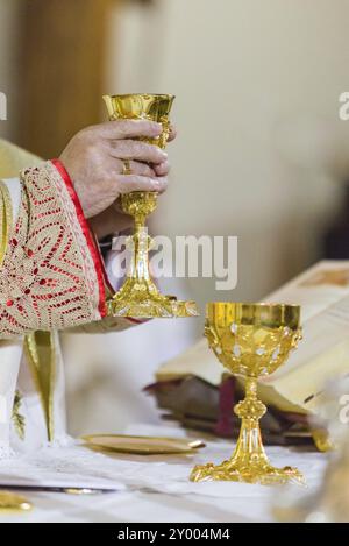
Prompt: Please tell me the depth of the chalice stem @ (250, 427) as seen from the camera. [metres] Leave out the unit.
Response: 1.876

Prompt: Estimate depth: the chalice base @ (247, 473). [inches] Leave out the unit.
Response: 72.5

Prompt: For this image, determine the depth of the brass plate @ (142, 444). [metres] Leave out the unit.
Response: 2.106

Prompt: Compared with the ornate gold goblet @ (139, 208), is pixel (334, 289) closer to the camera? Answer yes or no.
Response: no

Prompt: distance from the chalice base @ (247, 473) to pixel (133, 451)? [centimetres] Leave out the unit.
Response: 26.0

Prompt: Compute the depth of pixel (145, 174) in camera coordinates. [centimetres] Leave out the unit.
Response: 201.2

